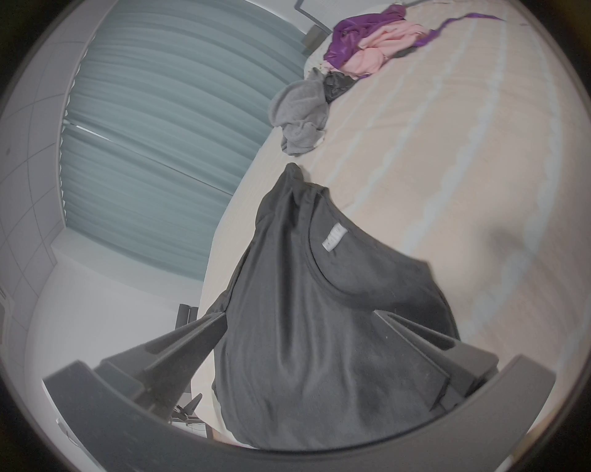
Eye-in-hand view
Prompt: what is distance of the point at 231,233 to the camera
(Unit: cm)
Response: About 67.3 cm

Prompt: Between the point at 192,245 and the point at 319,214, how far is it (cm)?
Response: About 214.7 cm

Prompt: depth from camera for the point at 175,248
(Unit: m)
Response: About 1.828 m

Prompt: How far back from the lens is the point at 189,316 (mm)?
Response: About 1863 mm

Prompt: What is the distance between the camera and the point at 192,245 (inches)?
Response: About 73.4 in

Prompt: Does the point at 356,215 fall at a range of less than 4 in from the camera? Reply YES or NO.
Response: NO

